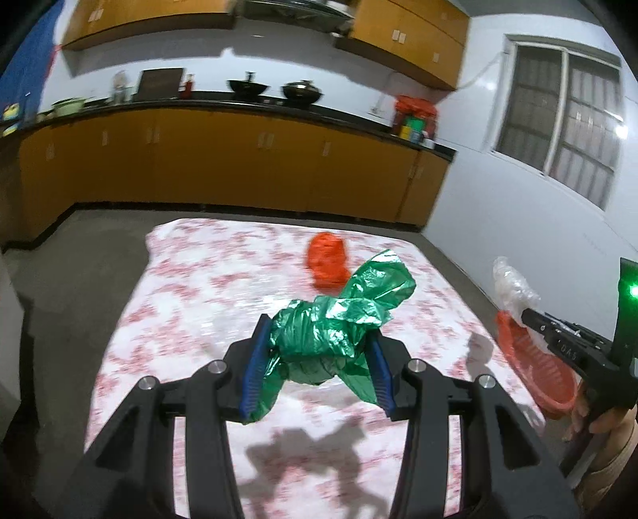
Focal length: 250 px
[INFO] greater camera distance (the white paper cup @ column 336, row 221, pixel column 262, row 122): White paper cup not visible
[INFO] crumpled green plastic bag pixel: column 339, row 323
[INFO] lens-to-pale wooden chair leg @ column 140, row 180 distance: Not in this picture
[INFO] pixel column 193, row 128 depth: 122.8 centimetres
[INFO] nearer of pixel column 348, row 226 and the white wall @ column 518, row 224: The white wall @ column 518, row 224
[INFO] flowered table in view: YES
